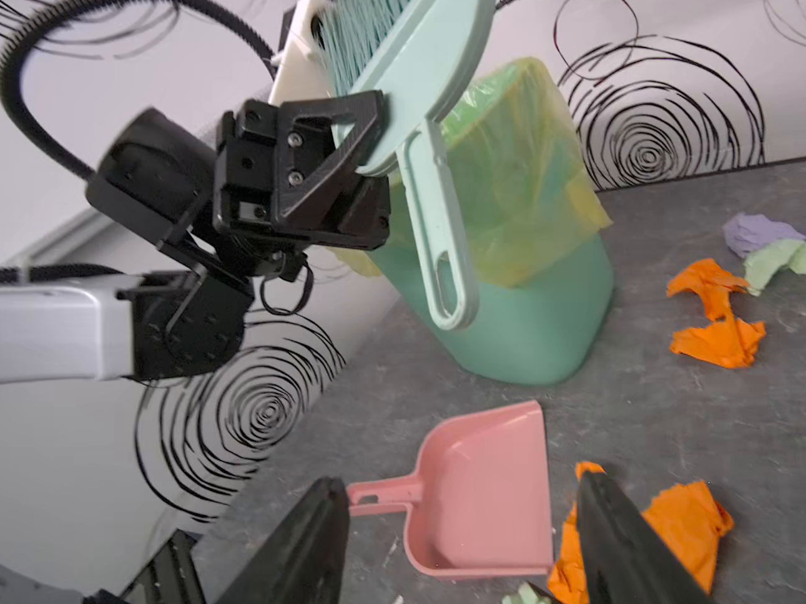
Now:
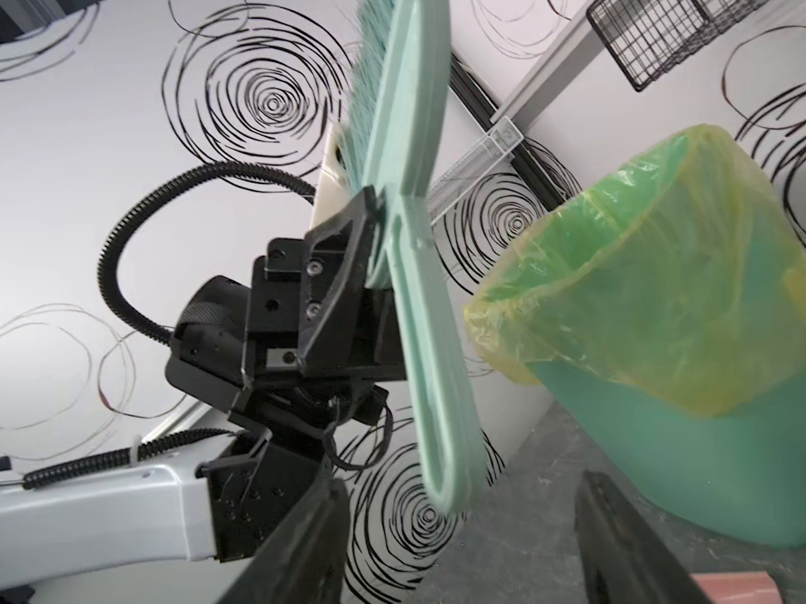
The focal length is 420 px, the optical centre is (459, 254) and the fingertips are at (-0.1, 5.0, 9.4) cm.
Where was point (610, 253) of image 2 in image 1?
[445, 151]
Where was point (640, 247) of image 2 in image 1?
[469, 149]
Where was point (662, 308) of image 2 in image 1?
[481, 201]
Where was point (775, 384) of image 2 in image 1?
[551, 262]
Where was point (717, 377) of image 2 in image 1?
[514, 256]
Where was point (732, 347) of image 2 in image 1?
[527, 235]
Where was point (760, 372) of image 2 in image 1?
[543, 254]
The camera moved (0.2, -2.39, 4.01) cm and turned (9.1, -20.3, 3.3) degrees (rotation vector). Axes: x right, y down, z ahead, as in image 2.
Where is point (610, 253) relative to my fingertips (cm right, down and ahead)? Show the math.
Match in image 1: (445, 151)
Lens distortion: small, but non-square pixels can throw off triangulation
Estimated depth ≈ 26.2 cm
Right of the camera = (x - centre x) × depth / focal length = (610 - 459) × 26.2 / 420 = 9.4 cm
Down from the camera = (y - centre y) × depth / focal length = (253 - 254) × 26.2 / 420 = -0.1 cm
From the fingertips = (right, down, depth) - fingertips = (9.4, -0.1, 26.2) - (-0.1, 5.0, 9.4) = (9.5, -5.1, 16.8) cm
Between the fingers? no
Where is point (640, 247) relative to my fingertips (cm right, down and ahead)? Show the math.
Match in image 1: (469, 149)
Lens distortion: small, but non-square pixels can throw off triangulation
Estimated depth ≈ 26.2 cm
Right of the camera = (x - centre x) × depth / focal length = (640 - 459) × 26.2 / 420 = 11.3 cm
Down from the camera = (y - centre y) × depth / focal length = (247 - 254) × 26.2 / 420 = -0.4 cm
From the fingertips = (right, down, depth) - fingertips = (11.3, -0.4, 26.2) - (-0.1, 5.0, 9.4) = (11.4, -5.4, 16.8) cm
Between the fingers? no
